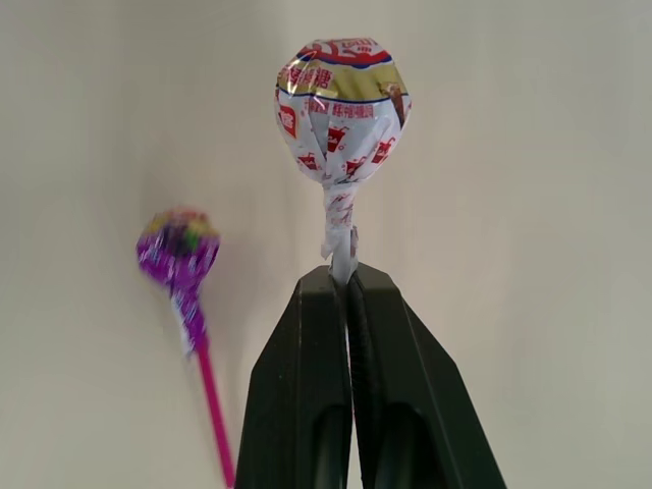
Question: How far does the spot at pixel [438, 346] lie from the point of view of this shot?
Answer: approximately 6.9 centimeters

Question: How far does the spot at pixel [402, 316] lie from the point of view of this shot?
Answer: approximately 7.2 centimeters

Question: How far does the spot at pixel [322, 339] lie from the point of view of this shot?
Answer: approximately 6.7 centimeters

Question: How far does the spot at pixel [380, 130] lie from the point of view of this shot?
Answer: approximately 8.1 centimeters

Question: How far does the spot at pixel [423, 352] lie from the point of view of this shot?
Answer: approximately 6.7 centimeters

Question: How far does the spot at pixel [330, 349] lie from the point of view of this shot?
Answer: approximately 6.6 centimeters

